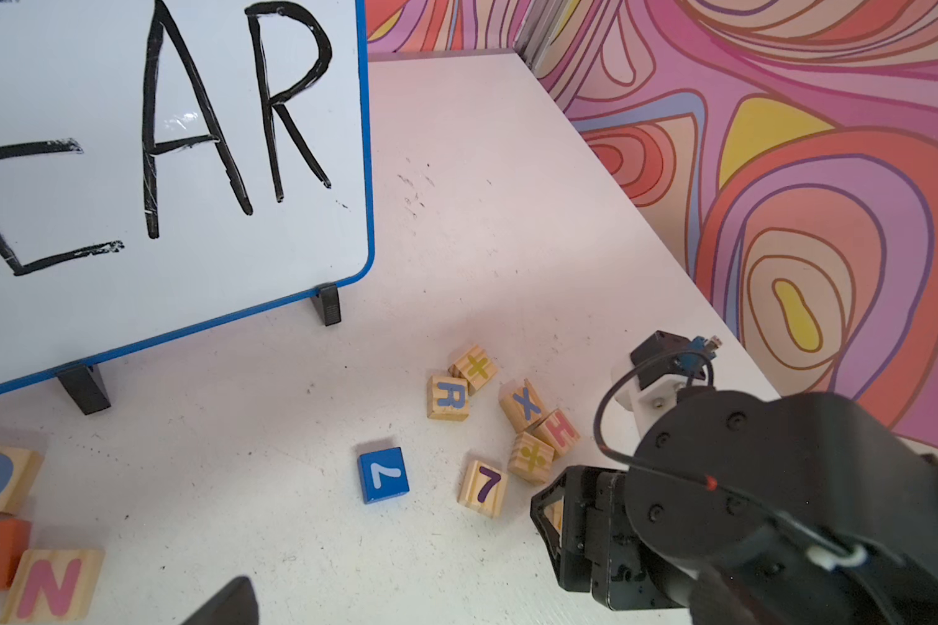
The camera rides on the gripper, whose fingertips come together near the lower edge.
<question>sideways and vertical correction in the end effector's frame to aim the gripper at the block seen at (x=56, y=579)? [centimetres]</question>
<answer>Go 20 cm left and 9 cm down.</answer>
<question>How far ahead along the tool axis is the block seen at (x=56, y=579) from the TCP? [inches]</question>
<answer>3 in more.</answer>
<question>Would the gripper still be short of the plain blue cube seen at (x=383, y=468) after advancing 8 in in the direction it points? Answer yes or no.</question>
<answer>No</answer>
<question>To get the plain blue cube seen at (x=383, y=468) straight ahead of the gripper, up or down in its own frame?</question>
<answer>The gripper should go down.</answer>
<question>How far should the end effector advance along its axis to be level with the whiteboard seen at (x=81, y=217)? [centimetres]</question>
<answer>15 cm in the pointing direction.</answer>
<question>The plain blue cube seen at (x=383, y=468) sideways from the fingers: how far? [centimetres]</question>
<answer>It comes to 5 cm left.</answer>
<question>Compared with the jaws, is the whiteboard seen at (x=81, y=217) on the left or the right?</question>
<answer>Left, judging by the image.</answer>
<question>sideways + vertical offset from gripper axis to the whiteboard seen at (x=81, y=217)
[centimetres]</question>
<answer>Go 19 cm left and 6 cm up.</answer>
